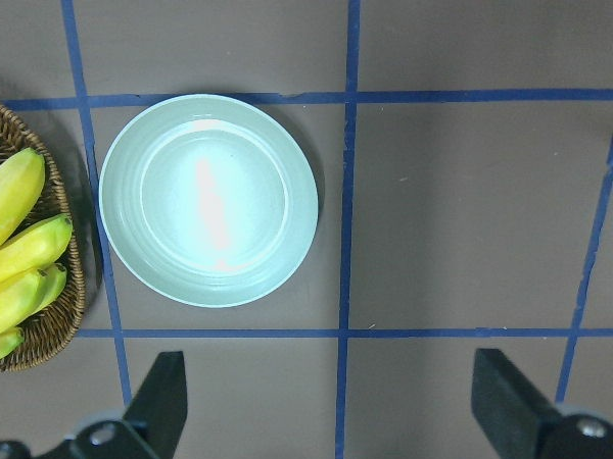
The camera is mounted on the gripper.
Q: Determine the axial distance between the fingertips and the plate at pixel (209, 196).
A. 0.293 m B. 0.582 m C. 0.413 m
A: A
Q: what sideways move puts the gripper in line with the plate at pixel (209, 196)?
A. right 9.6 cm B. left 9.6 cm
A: B
